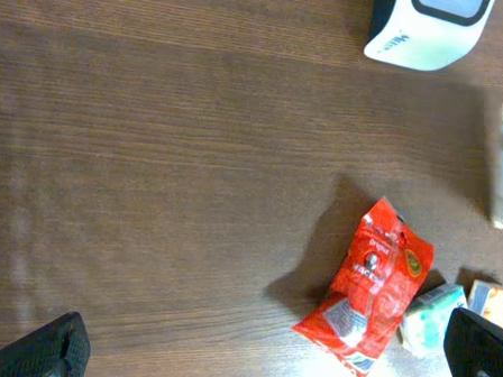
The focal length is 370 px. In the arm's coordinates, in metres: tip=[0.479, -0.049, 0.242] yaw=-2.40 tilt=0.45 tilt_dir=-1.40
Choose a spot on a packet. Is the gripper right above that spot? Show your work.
Packet: pixel (351, 324)
Where the gripper would land: (200, 216)
Offset right in the picture ≈ 0.135 m
Offset up in the picture ≈ -0.099 m
Picture right, in the arm's axes = (cos(yaw), sin(yaw)) = (cos(-2.40), sin(-2.40)) = (-0.737, -0.675)
Picture up, in the arm's axes = (-sin(yaw), cos(yaw)) = (0.675, -0.737)
Move = offset right · picture right + offset up · picture up = 0.135 · (-0.737, -0.675) + (-0.099) · (0.675, -0.737) = (-0.166, -0.018) m
New position = tip + move = (0.479, -0.049) + (-0.166, -0.018) = (0.313, -0.067) m
Length of the move = √((-0.166)² + (-0.018)²) = 0.167 m
Lined up (within 0.02 m)? 0.167 ≥ 0.02, so no
